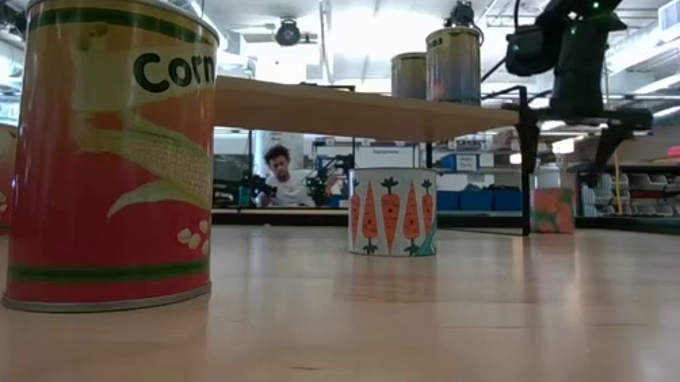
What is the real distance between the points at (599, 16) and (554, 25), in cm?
6.3
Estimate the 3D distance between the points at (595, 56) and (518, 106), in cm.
11.0
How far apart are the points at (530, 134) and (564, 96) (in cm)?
6.7
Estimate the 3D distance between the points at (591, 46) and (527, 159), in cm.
16.5
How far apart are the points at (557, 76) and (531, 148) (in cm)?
10.2
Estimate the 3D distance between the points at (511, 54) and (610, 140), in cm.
19.1
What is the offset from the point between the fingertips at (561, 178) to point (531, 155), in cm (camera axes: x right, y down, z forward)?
-3.2, -3.1, 1.9
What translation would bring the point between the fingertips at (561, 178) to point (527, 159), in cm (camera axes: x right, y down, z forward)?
-3.8, -2.6, 1.8
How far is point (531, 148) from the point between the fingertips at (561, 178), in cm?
5.6
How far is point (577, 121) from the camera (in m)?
0.59
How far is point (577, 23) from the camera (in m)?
0.58
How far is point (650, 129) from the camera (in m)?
0.53
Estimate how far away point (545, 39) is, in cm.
62.3
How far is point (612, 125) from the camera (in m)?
0.56
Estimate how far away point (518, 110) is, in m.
0.62
